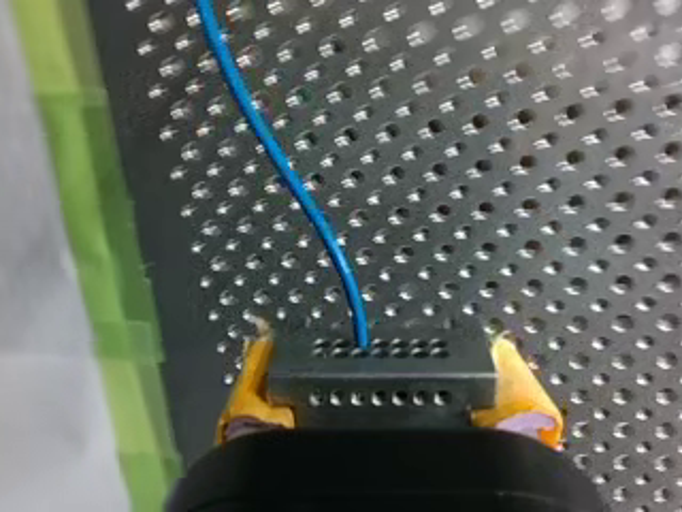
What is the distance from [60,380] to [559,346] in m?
0.298

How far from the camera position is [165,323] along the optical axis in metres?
0.366

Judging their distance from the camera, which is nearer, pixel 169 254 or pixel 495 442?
pixel 495 442

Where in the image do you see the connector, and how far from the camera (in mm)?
(382, 368), 122 mm

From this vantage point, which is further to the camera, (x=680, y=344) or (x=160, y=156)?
(x=160, y=156)

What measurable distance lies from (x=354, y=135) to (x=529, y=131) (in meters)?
0.080

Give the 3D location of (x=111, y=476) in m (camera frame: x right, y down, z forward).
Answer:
(-0.149, 0.144, 0.423)

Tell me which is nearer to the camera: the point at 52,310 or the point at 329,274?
the point at 329,274

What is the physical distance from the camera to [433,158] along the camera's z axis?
0.296 m

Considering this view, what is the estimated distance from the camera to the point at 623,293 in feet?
0.973

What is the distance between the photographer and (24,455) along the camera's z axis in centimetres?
43.9

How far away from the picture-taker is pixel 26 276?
0.383 meters

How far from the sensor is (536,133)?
0.923ft

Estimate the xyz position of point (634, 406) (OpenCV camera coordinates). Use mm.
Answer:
(146, 75, 314)

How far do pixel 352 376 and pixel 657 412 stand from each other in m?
0.252

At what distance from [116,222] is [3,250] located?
0.270 feet

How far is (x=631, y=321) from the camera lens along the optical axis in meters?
0.301

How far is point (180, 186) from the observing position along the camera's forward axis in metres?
0.333
